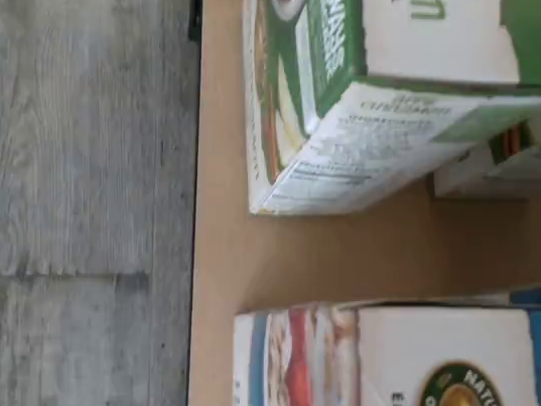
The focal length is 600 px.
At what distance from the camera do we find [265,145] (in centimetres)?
26.9

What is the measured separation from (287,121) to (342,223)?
0.461ft

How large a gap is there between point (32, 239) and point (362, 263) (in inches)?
8.52

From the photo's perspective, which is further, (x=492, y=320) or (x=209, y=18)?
(x=209, y=18)

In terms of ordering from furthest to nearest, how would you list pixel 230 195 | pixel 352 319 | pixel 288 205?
pixel 230 195 → pixel 288 205 → pixel 352 319

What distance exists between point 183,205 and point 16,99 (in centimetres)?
13.4

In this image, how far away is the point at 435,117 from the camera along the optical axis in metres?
0.17

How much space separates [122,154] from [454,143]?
27.7 cm

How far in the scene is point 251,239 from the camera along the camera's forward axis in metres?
0.34

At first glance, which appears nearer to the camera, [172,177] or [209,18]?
[209,18]

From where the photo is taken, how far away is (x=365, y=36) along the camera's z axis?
0.15 metres

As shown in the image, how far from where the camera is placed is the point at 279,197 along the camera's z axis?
292mm

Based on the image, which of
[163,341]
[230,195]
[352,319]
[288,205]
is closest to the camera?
[352,319]

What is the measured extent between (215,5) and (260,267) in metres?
0.16

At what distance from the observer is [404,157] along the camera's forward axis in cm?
21.8

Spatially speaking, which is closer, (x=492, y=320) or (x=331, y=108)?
(x=492, y=320)

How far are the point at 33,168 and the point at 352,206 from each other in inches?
8.83

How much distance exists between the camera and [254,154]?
305mm

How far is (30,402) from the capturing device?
386 millimetres

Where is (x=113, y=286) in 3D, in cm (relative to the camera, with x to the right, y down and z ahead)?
(-10.3, 5.5, 40.7)

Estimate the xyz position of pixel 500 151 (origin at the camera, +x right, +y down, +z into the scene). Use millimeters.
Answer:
(108, -24, 281)

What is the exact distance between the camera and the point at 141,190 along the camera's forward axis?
0.42m

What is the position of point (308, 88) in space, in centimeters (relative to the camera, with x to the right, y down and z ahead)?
(1.2, -3.6, 18.8)
